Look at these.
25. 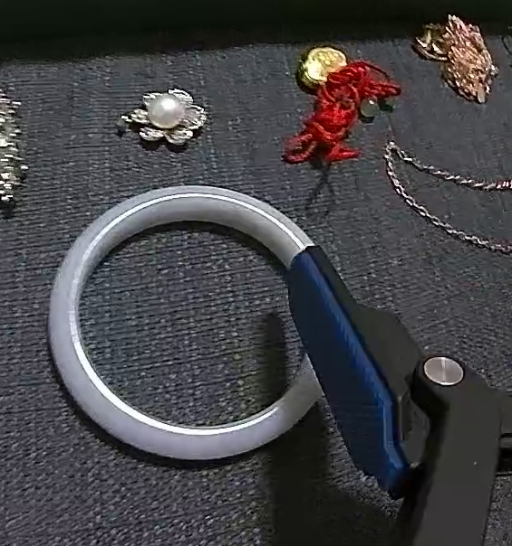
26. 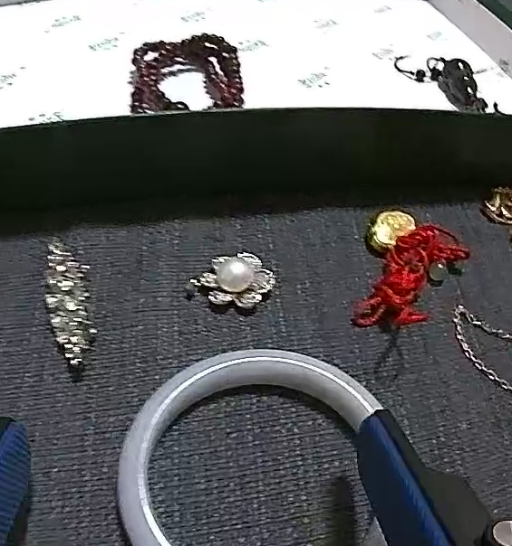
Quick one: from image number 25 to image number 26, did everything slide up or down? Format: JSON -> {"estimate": "down"}
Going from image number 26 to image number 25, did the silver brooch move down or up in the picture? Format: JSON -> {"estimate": "up"}
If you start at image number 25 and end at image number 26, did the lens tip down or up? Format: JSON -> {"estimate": "up"}
